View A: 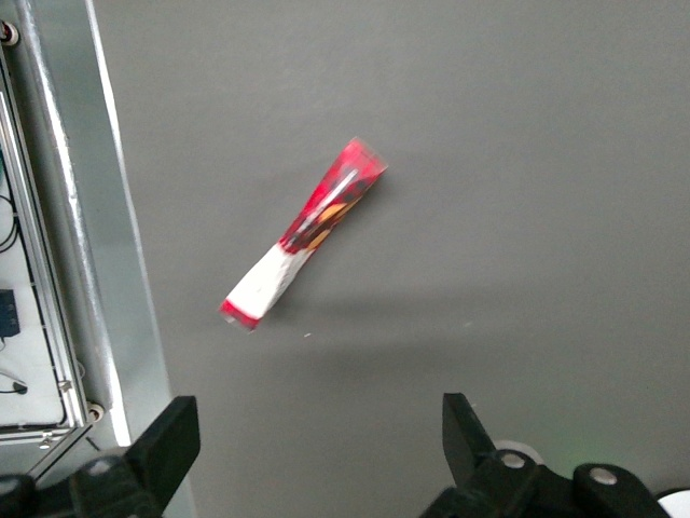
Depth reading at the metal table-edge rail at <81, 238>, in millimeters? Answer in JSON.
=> {"value_mm": 1235}
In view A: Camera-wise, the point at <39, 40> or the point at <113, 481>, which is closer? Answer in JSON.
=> {"value": "point at <113, 481>"}
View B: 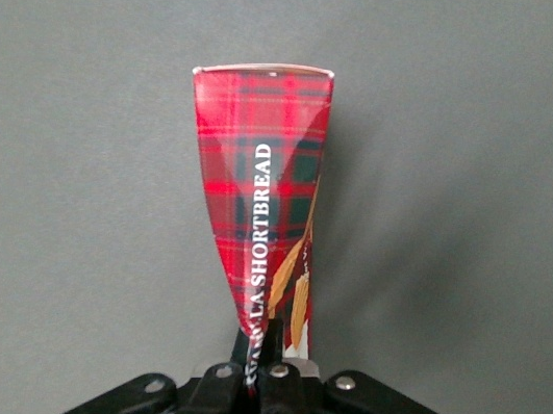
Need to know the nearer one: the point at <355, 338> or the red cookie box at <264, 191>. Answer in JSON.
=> {"value": "red cookie box at <264, 191>"}
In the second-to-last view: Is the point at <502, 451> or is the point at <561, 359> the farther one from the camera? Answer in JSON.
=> {"value": "point at <561, 359>"}
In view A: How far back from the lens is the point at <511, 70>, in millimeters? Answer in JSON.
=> {"value_mm": 462}
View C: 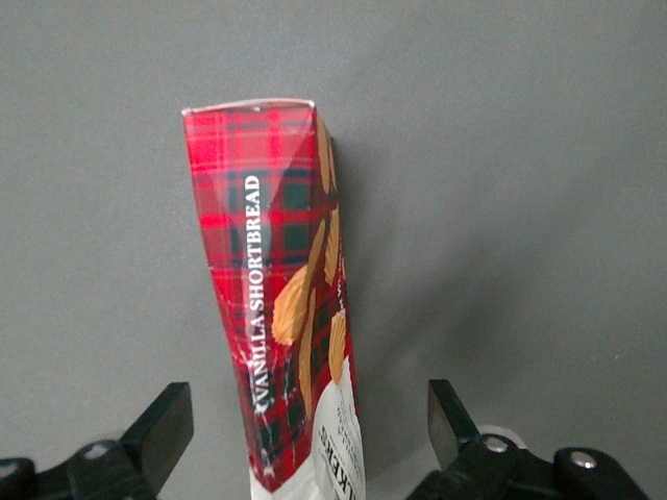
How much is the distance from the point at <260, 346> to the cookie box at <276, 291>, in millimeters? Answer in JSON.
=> {"value_mm": 17}
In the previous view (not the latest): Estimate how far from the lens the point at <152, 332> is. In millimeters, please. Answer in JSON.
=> {"value_mm": 247}
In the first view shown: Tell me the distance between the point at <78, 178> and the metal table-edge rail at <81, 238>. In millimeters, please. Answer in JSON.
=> {"value_mm": 176}
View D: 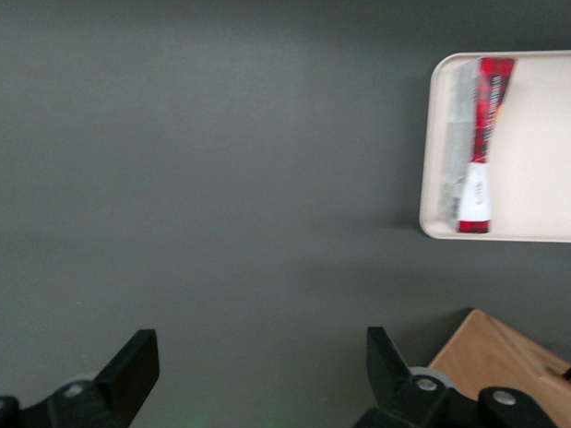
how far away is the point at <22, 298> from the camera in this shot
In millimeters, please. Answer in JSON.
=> {"value_mm": 665}
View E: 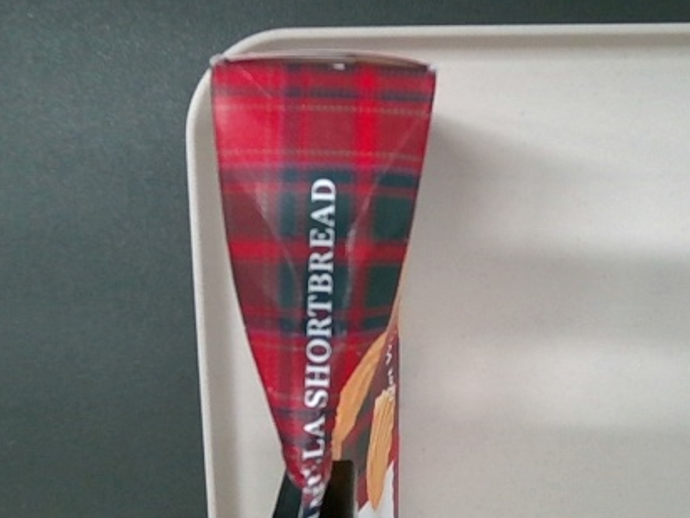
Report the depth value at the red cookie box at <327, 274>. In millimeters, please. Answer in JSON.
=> {"value_mm": 116}
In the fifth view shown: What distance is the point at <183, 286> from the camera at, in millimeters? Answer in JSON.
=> {"value_mm": 234}
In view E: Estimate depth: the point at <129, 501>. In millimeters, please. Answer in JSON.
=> {"value_mm": 245}
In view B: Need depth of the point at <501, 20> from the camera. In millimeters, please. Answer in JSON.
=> {"value_mm": 215}
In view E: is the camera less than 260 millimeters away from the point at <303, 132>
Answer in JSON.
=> {"value": true}
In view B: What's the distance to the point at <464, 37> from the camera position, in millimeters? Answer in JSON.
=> {"value_mm": 217}
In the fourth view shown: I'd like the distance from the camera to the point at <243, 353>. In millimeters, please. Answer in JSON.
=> {"value_mm": 639}
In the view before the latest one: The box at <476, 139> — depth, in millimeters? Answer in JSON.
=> {"value_mm": 429}
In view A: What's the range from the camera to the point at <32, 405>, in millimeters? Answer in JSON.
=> {"value_mm": 1295}
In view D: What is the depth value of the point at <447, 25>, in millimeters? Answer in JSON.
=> {"value_mm": 489}
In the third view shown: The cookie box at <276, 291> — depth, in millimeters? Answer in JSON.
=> {"value_mm": 117}
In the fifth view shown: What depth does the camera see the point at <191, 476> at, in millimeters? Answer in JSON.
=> {"value_mm": 243}
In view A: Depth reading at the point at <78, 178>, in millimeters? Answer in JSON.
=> {"value_mm": 1207}
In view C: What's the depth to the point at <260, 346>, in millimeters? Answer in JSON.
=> {"value_mm": 118}
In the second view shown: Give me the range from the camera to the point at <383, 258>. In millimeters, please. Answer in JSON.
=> {"value_mm": 235}
